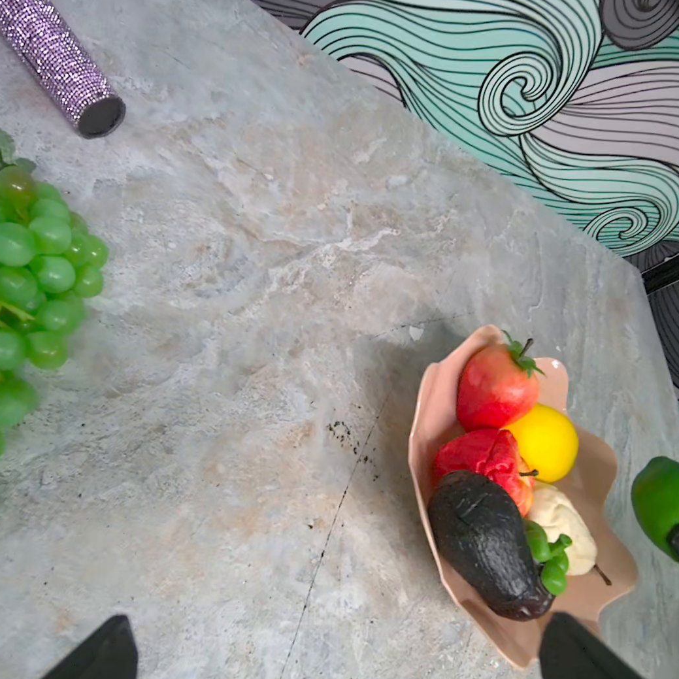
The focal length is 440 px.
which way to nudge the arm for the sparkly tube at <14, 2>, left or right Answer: Left
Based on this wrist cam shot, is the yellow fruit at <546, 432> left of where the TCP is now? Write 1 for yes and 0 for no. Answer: 0
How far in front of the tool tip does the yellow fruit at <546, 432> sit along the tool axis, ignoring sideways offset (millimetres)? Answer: About 246 millimetres
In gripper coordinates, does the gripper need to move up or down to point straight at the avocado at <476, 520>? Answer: Down
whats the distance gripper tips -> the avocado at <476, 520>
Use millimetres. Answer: About 197 millimetres
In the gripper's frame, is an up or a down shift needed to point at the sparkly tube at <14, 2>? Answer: Up
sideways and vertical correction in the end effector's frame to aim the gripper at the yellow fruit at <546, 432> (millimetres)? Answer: Right: 177 millimetres; down: 114 millimetres
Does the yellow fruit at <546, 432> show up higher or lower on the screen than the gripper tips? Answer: Higher
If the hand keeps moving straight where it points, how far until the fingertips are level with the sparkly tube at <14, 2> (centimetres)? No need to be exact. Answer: About 29 centimetres
